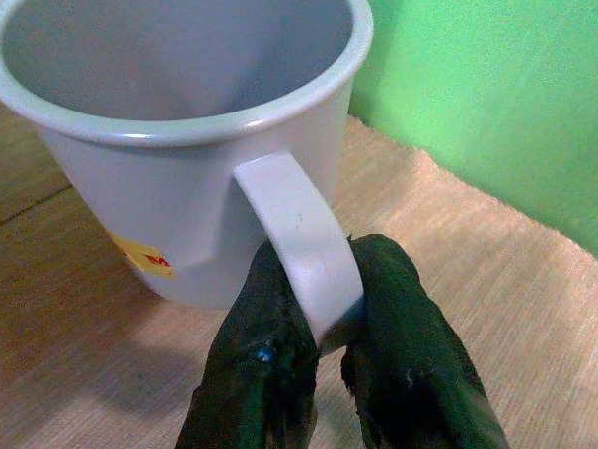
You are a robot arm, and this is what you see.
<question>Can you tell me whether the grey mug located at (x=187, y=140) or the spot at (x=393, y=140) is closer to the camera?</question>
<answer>The grey mug located at (x=187, y=140).</answer>
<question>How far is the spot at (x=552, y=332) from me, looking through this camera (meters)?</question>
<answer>~0.144 m.</answer>
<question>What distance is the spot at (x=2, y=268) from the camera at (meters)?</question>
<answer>~0.148 m.</answer>
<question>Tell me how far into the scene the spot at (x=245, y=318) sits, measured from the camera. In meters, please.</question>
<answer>~0.066 m.</answer>
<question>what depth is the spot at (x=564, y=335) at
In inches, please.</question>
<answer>~5.7 in.</answer>
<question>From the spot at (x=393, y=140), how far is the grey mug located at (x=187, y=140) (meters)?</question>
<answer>~0.151 m.</answer>
